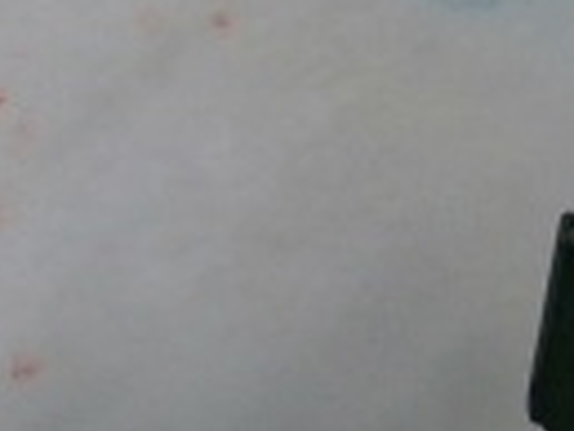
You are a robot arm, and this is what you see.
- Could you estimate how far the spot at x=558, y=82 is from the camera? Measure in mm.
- ~165 mm
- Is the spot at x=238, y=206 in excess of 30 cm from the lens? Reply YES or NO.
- NO
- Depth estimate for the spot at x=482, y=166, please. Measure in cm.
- ~15.9 cm
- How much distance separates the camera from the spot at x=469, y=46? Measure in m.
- ~0.172 m
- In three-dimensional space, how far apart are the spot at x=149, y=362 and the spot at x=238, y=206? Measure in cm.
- ~3.0 cm
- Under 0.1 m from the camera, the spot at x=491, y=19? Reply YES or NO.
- NO
